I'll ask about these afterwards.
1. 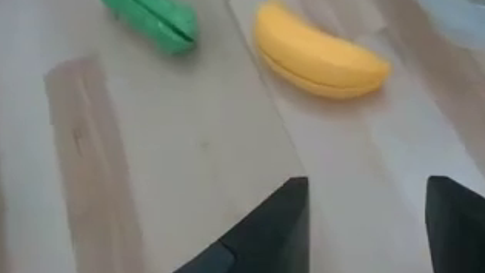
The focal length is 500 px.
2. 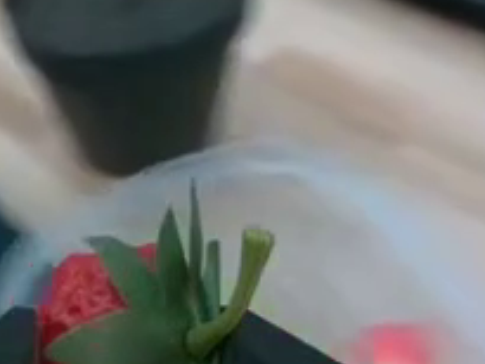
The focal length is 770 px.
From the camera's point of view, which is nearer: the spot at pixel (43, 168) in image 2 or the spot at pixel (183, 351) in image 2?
Pretty sure it's the spot at pixel (183, 351) in image 2.
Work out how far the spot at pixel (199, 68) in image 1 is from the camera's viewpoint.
It's about 33.5 cm away.
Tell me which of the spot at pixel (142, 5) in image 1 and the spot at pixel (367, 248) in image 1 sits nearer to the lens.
The nearer one is the spot at pixel (367, 248) in image 1.
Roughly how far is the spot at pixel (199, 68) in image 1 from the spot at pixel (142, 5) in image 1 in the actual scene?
Roughly 5.4 cm.
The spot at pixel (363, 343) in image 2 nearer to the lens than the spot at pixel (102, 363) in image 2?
no
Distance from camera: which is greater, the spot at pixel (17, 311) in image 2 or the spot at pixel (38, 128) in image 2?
The spot at pixel (38, 128) in image 2 is deeper.
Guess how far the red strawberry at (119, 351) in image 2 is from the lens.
It's 10.0 cm away.
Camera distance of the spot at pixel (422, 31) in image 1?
30.9 cm, roughly.
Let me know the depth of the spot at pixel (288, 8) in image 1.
It's about 34.1 cm away.
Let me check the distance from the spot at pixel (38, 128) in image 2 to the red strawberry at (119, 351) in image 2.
It comes to 34.5 cm.
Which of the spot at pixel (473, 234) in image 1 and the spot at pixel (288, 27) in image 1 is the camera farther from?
the spot at pixel (288, 27) in image 1
